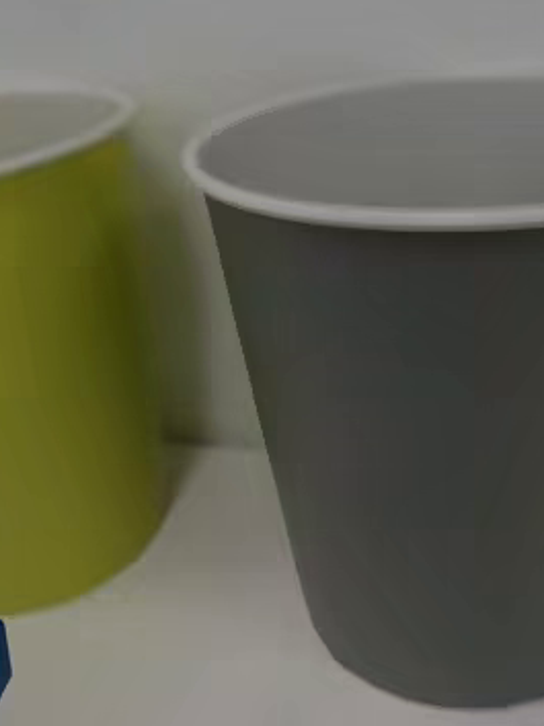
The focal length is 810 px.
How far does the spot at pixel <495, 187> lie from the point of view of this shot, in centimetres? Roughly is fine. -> That's 38 centimetres.
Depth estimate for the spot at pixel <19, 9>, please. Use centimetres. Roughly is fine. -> It's 42 centimetres away.
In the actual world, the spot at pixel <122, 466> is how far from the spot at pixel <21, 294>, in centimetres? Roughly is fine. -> Around 12 centimetres.
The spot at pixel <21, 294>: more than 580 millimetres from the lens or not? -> no
